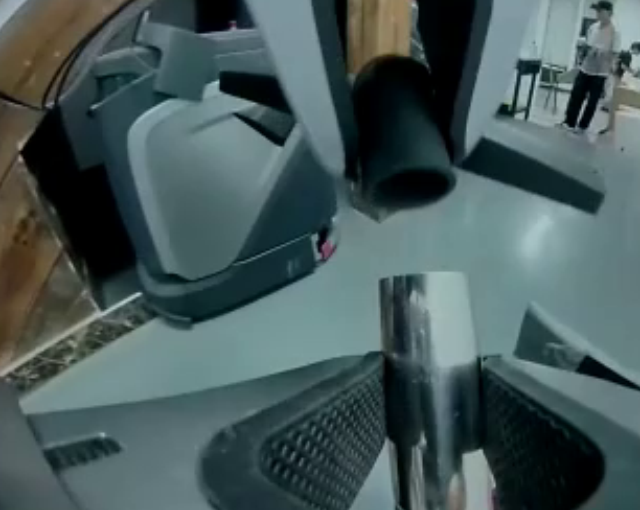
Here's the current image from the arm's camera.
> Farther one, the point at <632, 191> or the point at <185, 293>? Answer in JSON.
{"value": "point at <632, 191>"}
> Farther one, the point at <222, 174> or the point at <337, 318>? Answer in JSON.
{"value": "point at <337, 318>"}
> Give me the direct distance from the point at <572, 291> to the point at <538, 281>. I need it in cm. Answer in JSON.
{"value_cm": 12.1}
